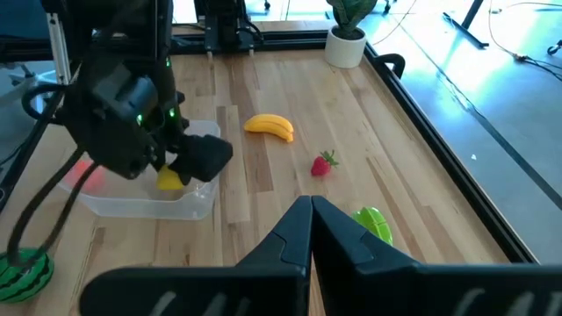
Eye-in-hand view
Prompt: Suppose a lens blur is added that grows stronger with distance from the camera. Which of the striped green watermelon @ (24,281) or the banana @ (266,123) would be more blurred?
Response: the banana

Prompt: Suppose the robot wants the striped green watermelon to leave its view as fast as possible. Should it rotate the camera left or right?
Response: right

Prompt: If a divider is placed between the striped green watermelon and the banana, on which side of it in the image does the striped green watermelon end up, left or right?
Response: left

Prompt: Suppose someone insists the striped green watermelon is not closer to the camera than the banana. Are they wrong or right?
Response: wrong

